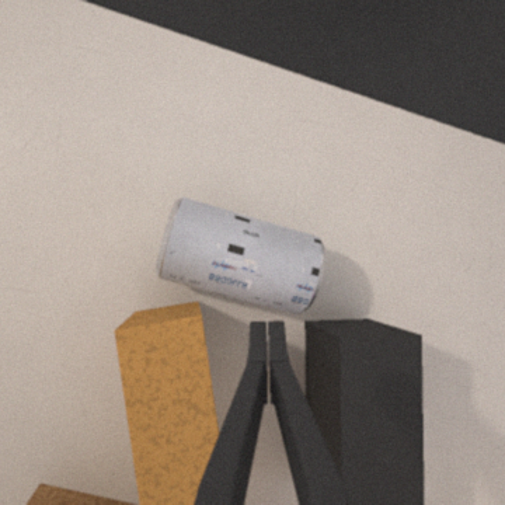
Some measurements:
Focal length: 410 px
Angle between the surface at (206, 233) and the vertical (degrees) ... 75 deg
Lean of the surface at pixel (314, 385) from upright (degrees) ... 0 deg
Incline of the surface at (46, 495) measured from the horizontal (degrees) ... 90 deg
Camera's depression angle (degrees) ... 81 deg
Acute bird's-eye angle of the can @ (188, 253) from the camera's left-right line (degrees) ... 15 deg
